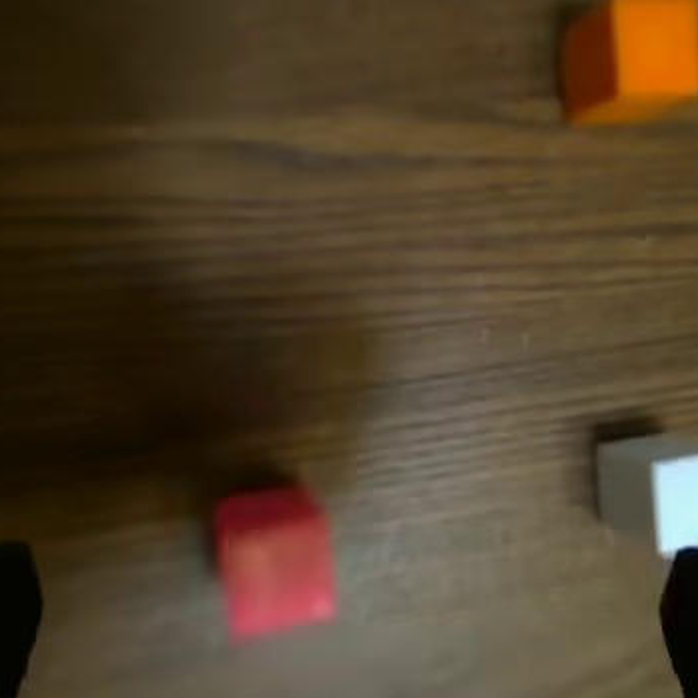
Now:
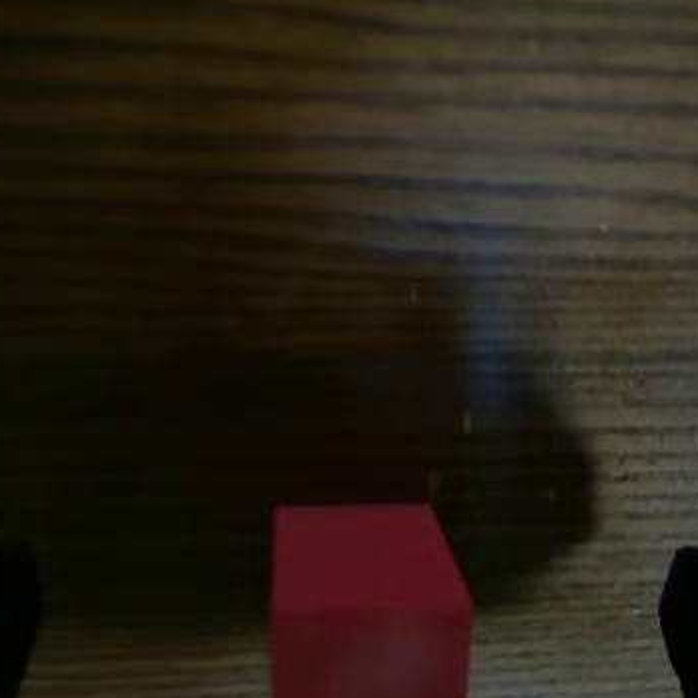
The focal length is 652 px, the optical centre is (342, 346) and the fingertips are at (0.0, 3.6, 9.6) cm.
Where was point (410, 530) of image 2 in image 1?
[290, 499]
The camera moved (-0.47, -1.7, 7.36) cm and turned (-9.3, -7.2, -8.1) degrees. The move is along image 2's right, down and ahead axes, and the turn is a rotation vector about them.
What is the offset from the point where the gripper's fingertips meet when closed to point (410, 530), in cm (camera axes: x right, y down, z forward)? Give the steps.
Match in image 1: (290, 499)
Lens distortion: small
With the camera's turn undone = (290, 499) rotated by (9.3, 7.2, 8.1) degrees = (359, 388)
Shift in y = 388 - 530 = -142 px
Pixels from centre = 388 - 346 = 42 px
Depth = (focal length × move down - pixels from centre × move ahead) / shift = (652 × (-1.7) - 42 × 7.36) / (-142) = (-1108.4 - 309.12) / (-142) = -1417.52 / (-142) = 10.0 cm
Right of the camera = (x - centre x) × depth / focal length = (410 - 342) × 10.0 / 652 = 1.0 cm
Down from the camera = (y - centre y) × depth / focal length = (530 - 346) × 10.0 / 652 = 2.8 cm
From the fingertips = (right, down, depth) - fingertips = (1.0, 2.8, 10.0) - (0.0, 3.6, 9.6) = (1.0, -0.8, 0.4) cm
Between the fingers? maybe
